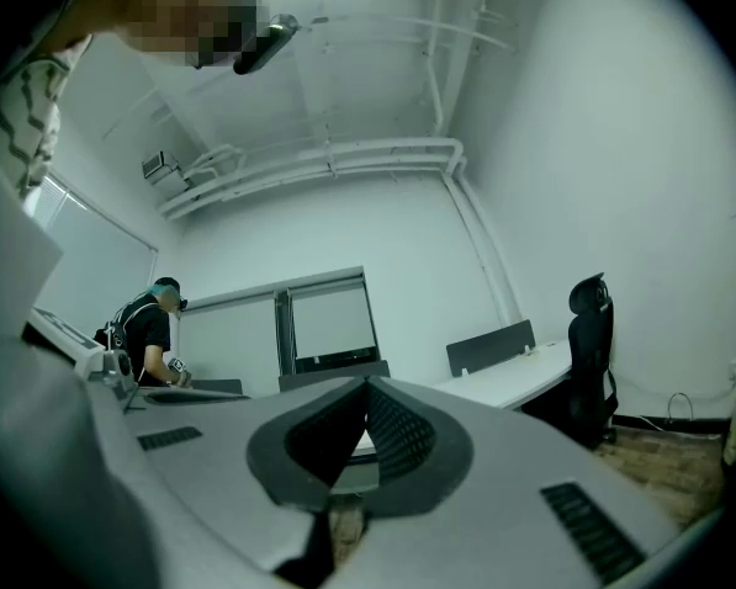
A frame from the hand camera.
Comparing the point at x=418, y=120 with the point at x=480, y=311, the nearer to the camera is the point at x=480, y=311.
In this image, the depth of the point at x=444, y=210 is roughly 1.72 m.
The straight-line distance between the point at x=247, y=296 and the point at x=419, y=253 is 1.64 m.
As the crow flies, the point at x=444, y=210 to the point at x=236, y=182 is 2.19 m.
